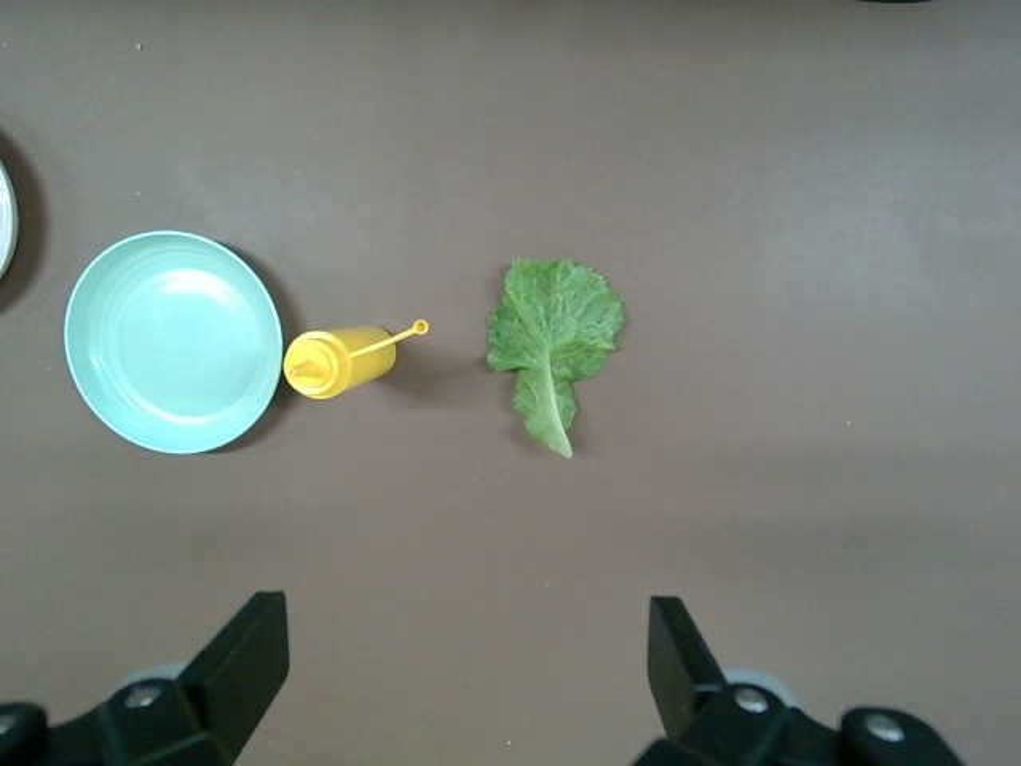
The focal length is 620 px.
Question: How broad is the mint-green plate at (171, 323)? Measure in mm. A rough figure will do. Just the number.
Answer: 195

